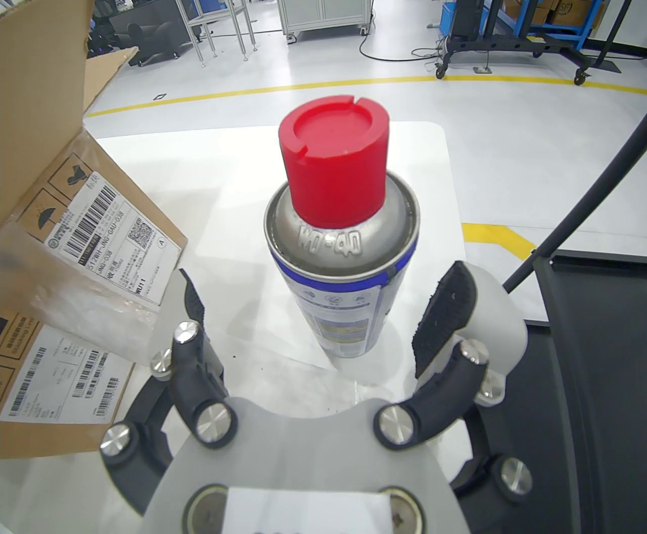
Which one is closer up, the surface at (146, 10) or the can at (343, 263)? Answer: The can at (343, 263)
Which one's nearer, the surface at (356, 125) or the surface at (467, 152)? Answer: The surface at (356, 125)
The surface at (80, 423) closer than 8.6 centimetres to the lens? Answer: Nope
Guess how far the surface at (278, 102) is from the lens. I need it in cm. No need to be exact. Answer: 180 centimetres
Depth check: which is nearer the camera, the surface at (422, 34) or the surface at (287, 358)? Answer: The surface at (287, 358)
